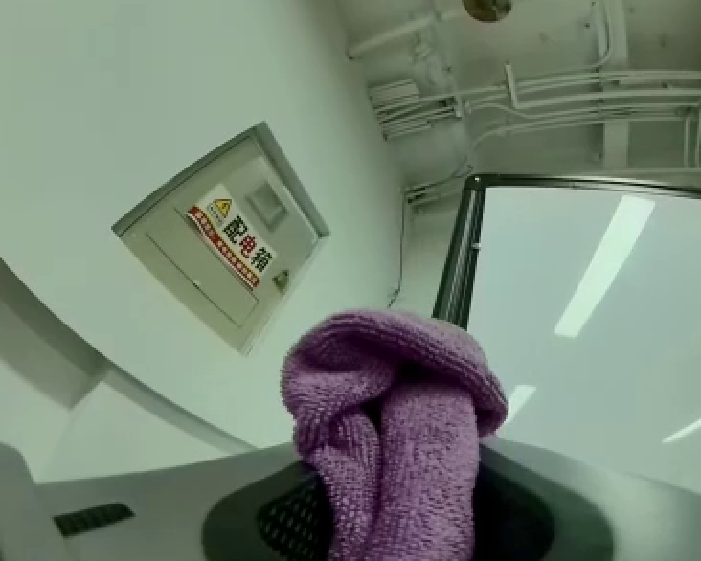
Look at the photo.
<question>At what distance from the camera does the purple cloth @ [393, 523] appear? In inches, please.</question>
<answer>That's 2.1 in.</answer>
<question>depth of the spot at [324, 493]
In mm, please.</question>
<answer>Approximately 63 mm.</answer>
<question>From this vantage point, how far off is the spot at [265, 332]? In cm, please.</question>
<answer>It's about 85.3 cm away.</answer>
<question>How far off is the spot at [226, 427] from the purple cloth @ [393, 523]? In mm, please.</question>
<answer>It's about 801 mm.</answer>
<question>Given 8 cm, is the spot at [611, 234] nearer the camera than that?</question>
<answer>No</answer>
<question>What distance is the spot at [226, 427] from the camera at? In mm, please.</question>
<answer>702 mm or so.</answer>
